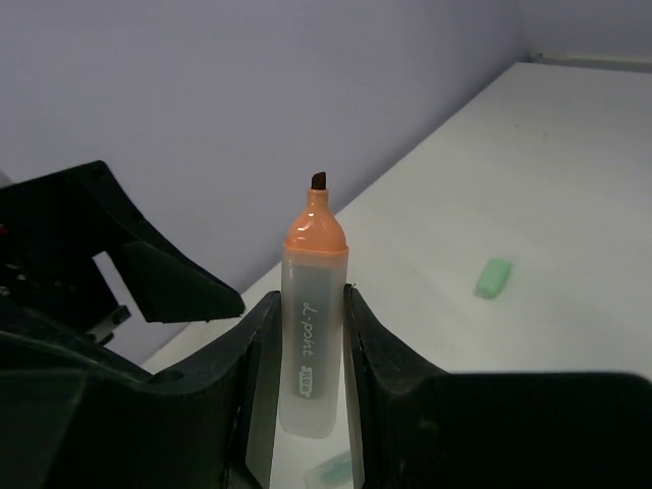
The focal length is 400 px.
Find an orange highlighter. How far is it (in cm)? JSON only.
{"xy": [316, 250], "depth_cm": 14.0}
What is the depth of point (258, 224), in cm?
64.6
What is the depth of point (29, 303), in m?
0.171
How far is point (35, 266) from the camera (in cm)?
17.8
